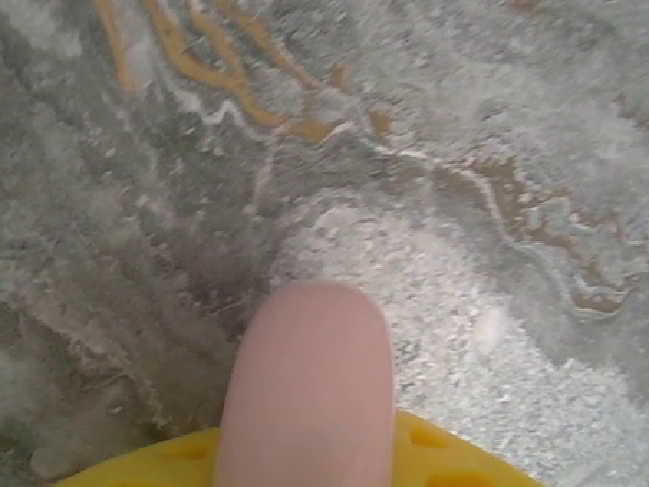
The spot at (312, 22) vs the pale pink round charging case near (306, 372): is the first one nearer the camera? Answer: No.
The spot at (441, 183) and the spot at (59, 402): which one is nearer to the camera? Answer: The spot at (59, 402).
Answer this for the image: the spot at (639, 436) closer to the camera than the spot at (580, 240)? Answer: No.
How far off is the spot at (49, 391) from whoever took this picture? Answer in cm. Answer: 8.4 centimeters.
What distance is there between the pale pink round charging case near (306, 372) and the spot at (49, 391)? Answer in cm. Answer: 4.6 centimeters.
